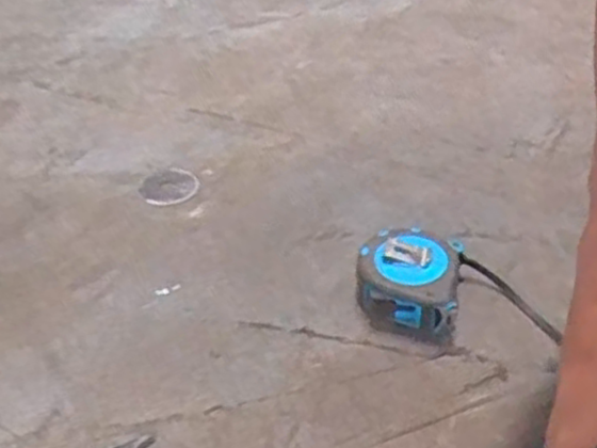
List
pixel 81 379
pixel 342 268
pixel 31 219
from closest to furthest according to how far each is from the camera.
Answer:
pixel 81 379
pixel 342 268
pixel 31 219

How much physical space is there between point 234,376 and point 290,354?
44 mm

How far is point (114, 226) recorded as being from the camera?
28.24 inches

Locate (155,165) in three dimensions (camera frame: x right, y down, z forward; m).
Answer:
(-0.132, -0.053, 0.789)

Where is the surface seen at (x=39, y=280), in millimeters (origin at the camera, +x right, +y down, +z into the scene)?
(-202, 46, 672)

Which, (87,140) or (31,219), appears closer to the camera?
(31,219)

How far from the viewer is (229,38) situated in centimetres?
98.0

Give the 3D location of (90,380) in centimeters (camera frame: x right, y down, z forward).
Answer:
(-14.6, 11.2, 59.1)

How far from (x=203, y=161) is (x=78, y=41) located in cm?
30.6

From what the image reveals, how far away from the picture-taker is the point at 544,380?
562mm

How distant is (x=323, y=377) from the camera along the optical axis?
1.901 feet

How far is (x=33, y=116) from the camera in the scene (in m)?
0.869

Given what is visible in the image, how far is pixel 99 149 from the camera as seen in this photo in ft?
2.691

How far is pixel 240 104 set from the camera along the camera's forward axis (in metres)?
0.873

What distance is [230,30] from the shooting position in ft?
3.259

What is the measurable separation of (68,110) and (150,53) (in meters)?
0.134

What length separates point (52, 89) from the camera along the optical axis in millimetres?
913

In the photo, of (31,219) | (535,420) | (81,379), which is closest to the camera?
(535,420)

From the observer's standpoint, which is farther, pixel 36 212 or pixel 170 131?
pixel 170 131

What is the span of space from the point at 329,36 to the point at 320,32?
1.6 cm

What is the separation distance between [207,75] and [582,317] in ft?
2.068

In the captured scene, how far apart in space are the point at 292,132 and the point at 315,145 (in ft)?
0.112

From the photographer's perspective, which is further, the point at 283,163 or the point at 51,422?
the point at 283,163
